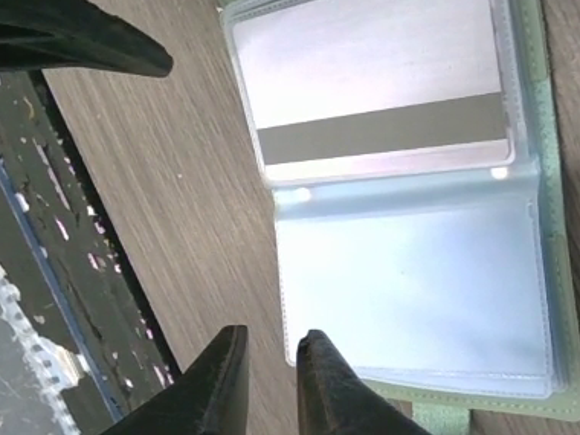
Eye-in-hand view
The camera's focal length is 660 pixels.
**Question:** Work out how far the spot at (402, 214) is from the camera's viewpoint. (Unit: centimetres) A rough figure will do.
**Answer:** 21

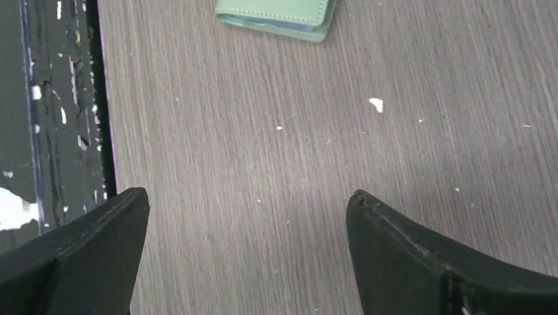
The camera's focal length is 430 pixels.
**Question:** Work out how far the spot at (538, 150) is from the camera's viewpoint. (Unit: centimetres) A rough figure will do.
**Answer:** 24

